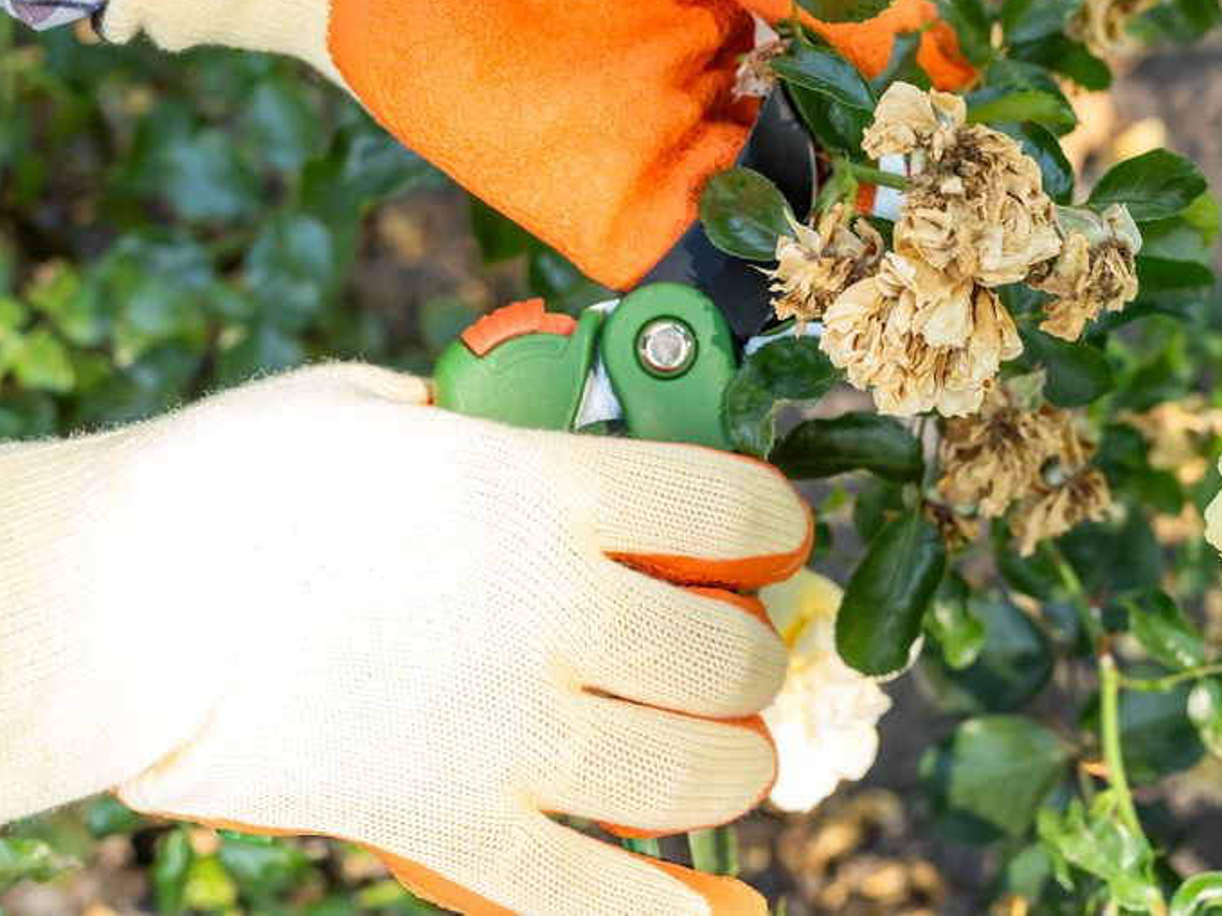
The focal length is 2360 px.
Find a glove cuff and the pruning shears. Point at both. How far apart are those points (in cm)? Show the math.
Glove cuff: pixel (71, 614), depth ≈ 58.7 cm
Pruning shears: pixel (639, 332), depth ≈ 60.7 cm
Difference in the image plane ≈ 15.8 cm
Depth difference = 60.7 - 58.7 = 2.0 cm
Distance = √(difference in the image plane² + depth difference²) = √(15.8² + 2.0²) = 15.9 cm
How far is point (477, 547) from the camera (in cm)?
58.4
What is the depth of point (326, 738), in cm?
58.2
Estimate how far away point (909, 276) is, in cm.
50.7
